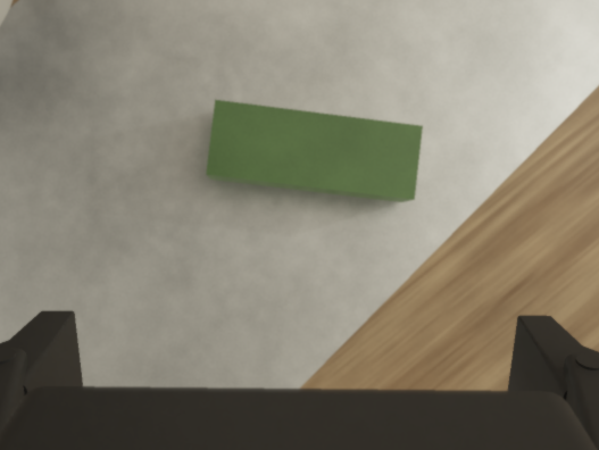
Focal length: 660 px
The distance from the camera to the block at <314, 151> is 31.3 centimetres.
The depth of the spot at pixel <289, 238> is 34.0 centimetres.
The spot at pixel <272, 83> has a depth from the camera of 34.1 centimetres.
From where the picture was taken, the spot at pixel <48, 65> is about 33.4 centimetres away.
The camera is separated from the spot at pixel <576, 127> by 35.0 centimetres.
